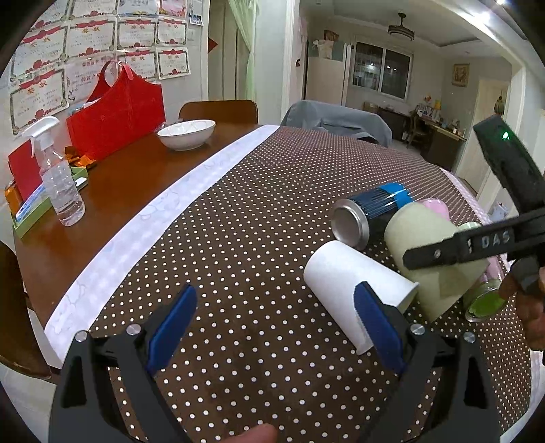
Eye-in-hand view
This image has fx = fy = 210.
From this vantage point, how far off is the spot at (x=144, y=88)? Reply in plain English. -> The range from the camera to the spot at (x=144, y=88) is 22.5in.
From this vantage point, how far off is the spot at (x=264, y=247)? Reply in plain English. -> The range from the camera to the spot at (x=264, y=247) is 9.8in.
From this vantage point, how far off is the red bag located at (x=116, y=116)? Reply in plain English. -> The range from the camera to the red bag located at (x=116, y=116) is 20.1in.
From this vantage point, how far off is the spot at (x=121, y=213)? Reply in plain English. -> The range from the camera to the spot at (x=121, y=213) is 11.3in.
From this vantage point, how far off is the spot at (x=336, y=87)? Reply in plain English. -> The range from the camera to the spot at (x=336, y=87) is 114.1in.
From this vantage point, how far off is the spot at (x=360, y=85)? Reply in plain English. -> The range from the camera to the spot at (x=360, y=85) is 139.5in.
